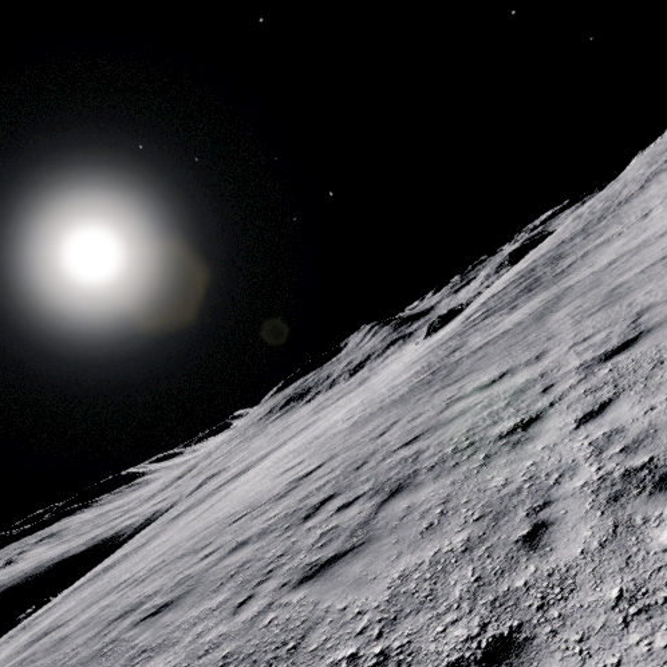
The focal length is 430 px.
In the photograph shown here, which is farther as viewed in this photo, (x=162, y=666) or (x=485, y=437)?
(x=485, y=437)

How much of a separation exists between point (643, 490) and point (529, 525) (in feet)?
3.19

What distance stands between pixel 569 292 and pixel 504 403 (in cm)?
1032

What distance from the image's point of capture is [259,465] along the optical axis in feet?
163

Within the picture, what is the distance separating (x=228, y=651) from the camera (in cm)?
468

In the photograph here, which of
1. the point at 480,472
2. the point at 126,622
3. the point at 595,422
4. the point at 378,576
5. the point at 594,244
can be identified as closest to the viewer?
the point at 378,576

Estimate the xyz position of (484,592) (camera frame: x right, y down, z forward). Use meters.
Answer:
(1.21, 2.11, 3.40)

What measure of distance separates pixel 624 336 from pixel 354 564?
6026 millimetres

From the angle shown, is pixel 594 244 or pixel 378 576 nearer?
pixel 378 576

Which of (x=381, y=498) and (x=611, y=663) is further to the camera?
(x=381, y=498)

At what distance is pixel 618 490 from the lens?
367cm

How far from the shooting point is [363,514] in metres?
6.47

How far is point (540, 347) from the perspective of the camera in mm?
10636

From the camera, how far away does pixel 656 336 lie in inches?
260

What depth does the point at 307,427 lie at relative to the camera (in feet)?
191

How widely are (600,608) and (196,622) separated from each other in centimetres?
556

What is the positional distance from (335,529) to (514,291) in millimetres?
27086

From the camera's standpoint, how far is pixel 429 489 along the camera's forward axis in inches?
237

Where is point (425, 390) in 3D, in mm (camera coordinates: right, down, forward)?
(3004, 1924, 14099)

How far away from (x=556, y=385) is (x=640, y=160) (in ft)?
224

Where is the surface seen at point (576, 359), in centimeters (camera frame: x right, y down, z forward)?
(445, 51, 796)

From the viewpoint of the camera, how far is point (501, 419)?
7.16 meters

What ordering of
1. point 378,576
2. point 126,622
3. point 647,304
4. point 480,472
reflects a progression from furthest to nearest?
point 647,304, point 126,622, point 480,472, point 378,576
